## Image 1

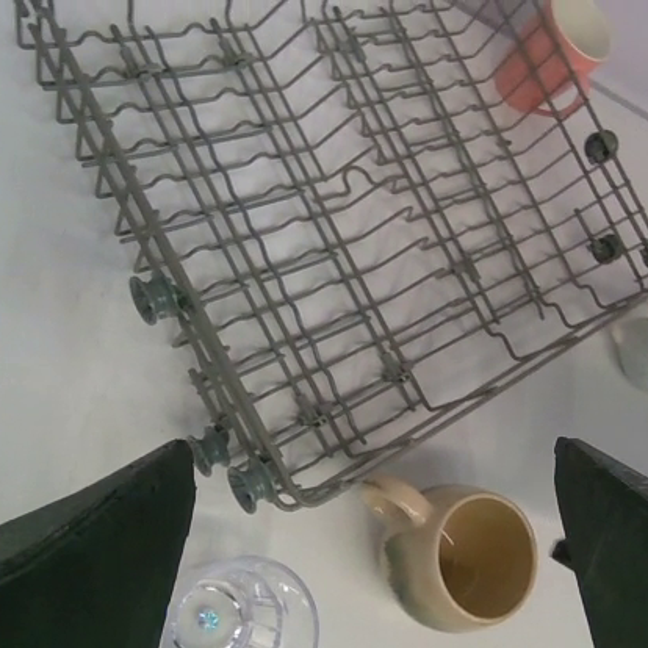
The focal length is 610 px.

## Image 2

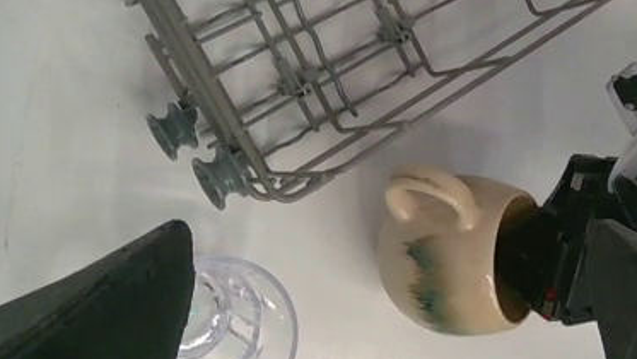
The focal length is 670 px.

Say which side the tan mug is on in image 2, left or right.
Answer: Right.
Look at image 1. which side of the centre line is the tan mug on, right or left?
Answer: Right.
